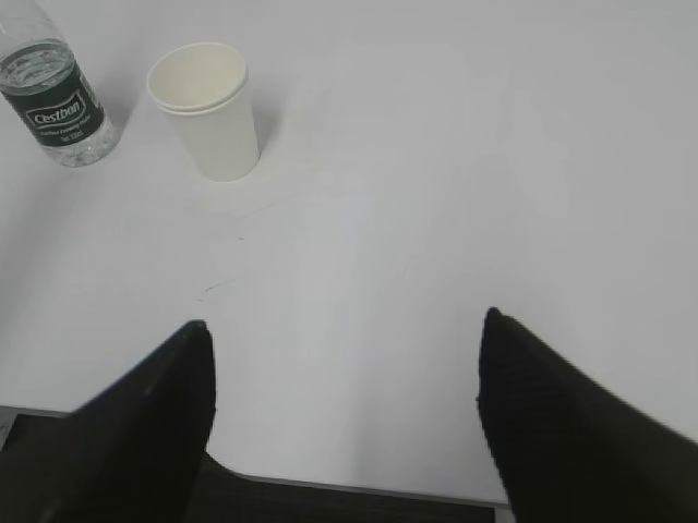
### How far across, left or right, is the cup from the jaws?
8.9cm to the left to line up with the cup.

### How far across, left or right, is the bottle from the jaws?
21.3cm to the left to line up with the bottle.

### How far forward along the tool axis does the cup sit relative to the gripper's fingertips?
27.2cm ahead.

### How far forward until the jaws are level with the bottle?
Approximately 32.0cm.

